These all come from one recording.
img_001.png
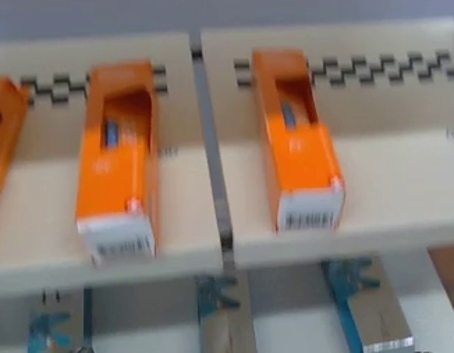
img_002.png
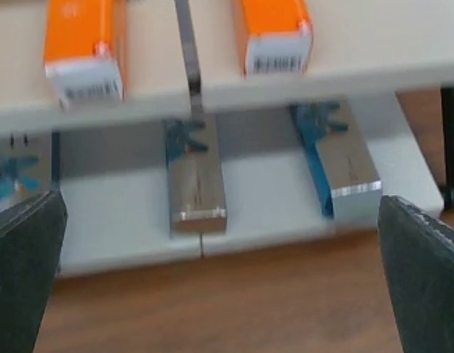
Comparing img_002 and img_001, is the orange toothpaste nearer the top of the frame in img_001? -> no
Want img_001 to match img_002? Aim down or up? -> down
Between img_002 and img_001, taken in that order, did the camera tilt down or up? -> up
